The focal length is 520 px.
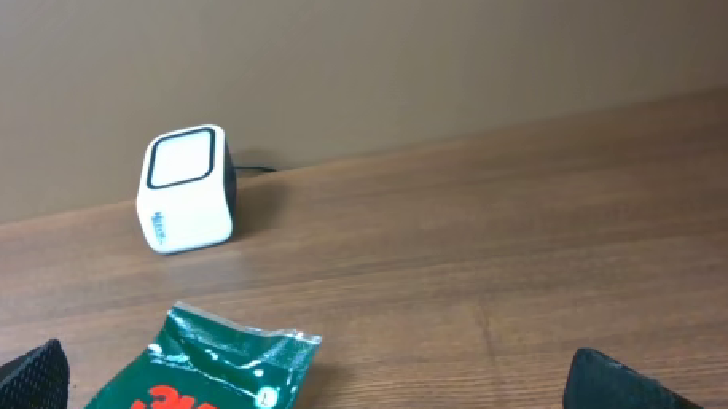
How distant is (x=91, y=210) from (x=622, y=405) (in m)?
0.67

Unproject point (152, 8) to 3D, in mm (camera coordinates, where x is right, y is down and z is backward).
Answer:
(-230, -212, -532)

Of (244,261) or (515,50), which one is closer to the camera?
(244,261)

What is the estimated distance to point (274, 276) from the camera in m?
0.44

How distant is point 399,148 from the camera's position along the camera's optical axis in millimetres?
625

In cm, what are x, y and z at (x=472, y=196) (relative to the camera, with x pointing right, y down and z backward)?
(10.1, -0.8, -50.0)

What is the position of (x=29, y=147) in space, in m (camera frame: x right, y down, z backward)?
(-0.418, -0.071, -0.606)

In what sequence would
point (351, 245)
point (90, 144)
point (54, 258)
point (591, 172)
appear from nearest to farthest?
point (351, 245) → point (591, 172) → point (54, 258) → point (90, 144)

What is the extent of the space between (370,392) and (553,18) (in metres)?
0.44

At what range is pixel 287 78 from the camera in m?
0.58

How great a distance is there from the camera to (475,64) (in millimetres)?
581

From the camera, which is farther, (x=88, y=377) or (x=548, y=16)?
(x=548, y=16)

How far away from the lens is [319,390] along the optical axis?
12.89 inches

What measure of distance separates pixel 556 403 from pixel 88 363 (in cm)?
32.8

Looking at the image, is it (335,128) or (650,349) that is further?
(335,128)

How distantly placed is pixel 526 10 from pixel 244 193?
0.37 meters

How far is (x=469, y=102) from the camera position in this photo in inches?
23.76

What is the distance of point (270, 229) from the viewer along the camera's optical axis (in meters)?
0.51

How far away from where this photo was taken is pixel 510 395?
0.30 metres

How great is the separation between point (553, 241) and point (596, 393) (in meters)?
0.35

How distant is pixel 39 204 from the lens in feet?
2.12

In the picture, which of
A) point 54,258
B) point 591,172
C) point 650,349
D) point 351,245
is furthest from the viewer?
point 54,258

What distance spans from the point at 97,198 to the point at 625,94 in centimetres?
65.5
